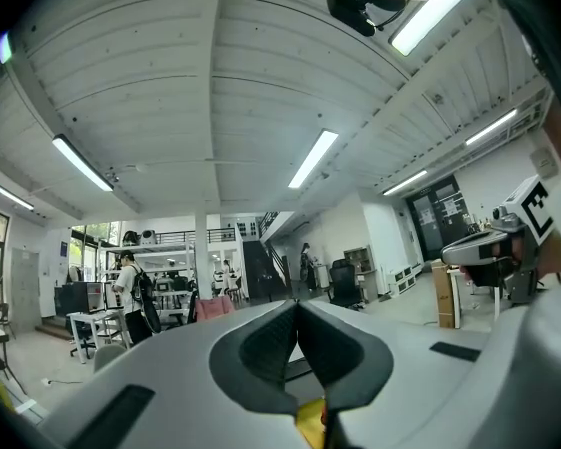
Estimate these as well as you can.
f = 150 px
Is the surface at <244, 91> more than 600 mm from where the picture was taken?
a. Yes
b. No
a
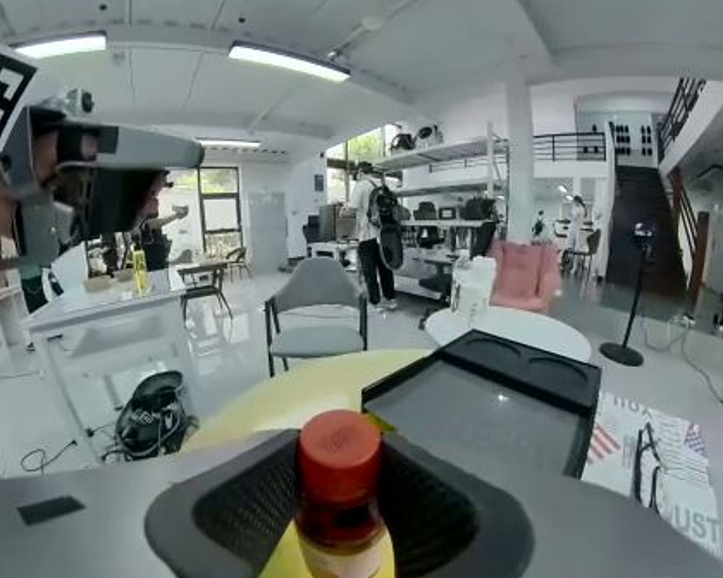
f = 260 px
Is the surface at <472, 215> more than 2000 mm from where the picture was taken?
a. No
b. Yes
b
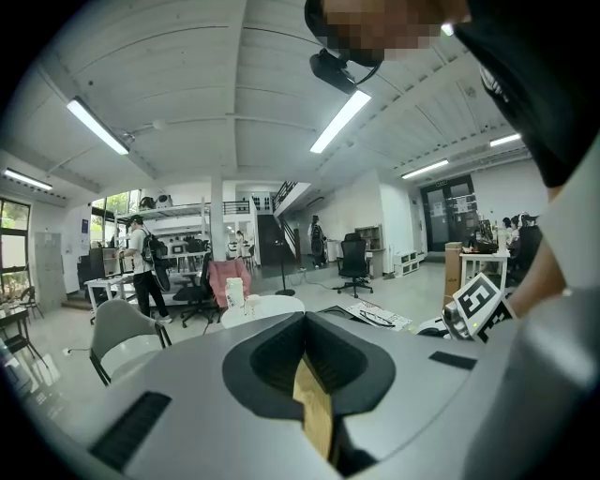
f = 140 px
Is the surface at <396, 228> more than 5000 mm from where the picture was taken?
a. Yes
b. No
b
